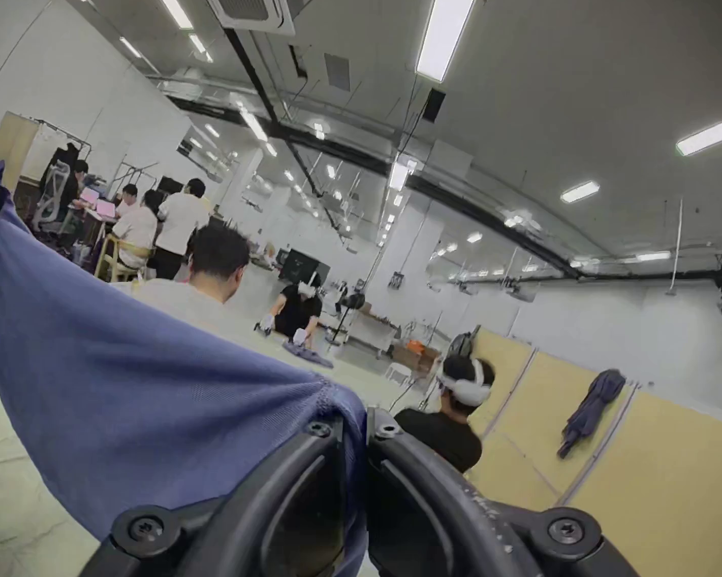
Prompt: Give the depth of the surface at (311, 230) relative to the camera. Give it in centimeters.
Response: 775 centimeters.

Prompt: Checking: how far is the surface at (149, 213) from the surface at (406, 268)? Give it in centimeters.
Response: 503 centimeters.

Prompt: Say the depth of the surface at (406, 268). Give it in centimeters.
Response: 629 centimeters.

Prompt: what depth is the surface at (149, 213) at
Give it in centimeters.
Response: 246 centimeters.

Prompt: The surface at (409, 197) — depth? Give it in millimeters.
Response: 6302 millimeters.

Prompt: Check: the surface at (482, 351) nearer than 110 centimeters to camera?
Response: No.

